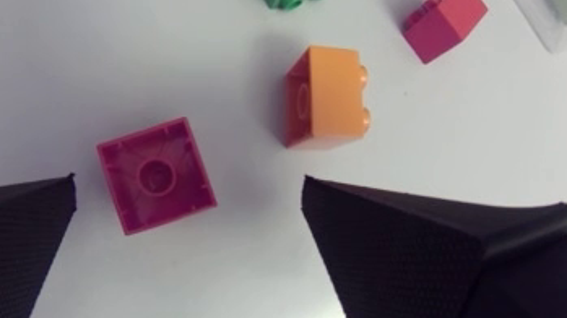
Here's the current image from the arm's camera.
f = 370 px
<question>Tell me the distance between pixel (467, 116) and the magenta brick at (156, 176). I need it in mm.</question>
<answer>152mm</answer>
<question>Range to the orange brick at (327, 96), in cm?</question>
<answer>12.2cm</answer>
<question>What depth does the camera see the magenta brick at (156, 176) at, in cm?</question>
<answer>12.0cm</answer>
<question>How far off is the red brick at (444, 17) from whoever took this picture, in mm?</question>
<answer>142mm</answer>
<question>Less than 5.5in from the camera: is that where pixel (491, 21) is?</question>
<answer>No</answer>
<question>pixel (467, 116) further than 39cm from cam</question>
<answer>No</answer>
